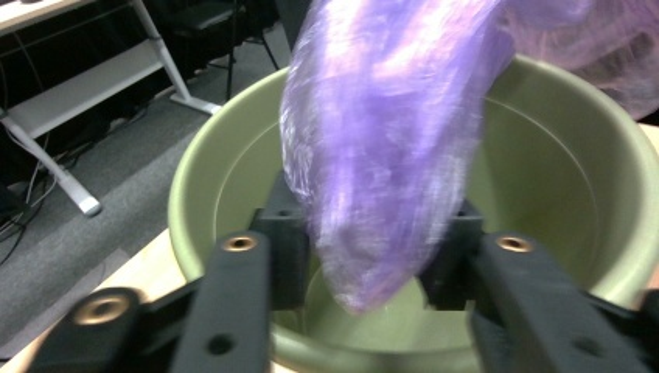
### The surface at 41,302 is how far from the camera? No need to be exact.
1.2 m.

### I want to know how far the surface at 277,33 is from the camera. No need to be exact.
2.4 m.

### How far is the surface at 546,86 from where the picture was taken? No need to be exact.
0.2 m.

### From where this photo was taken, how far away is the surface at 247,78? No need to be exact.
2.1 m.

